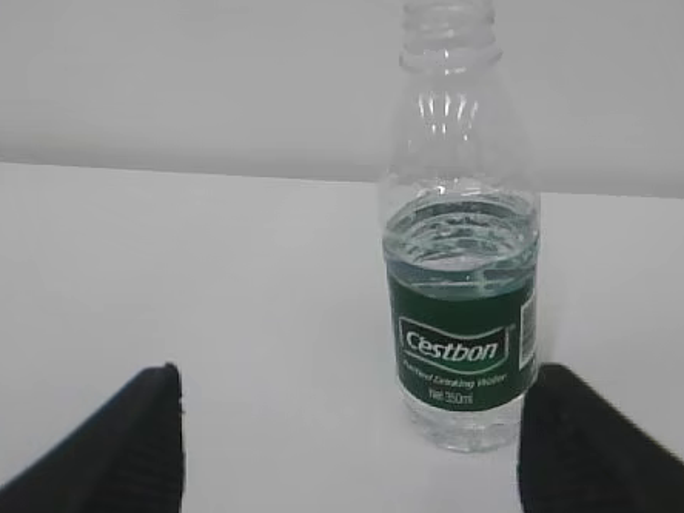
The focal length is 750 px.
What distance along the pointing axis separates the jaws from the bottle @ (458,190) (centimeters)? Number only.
14.5

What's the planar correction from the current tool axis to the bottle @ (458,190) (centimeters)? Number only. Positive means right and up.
4.2, -2.1

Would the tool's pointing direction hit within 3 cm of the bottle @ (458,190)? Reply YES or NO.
NO.

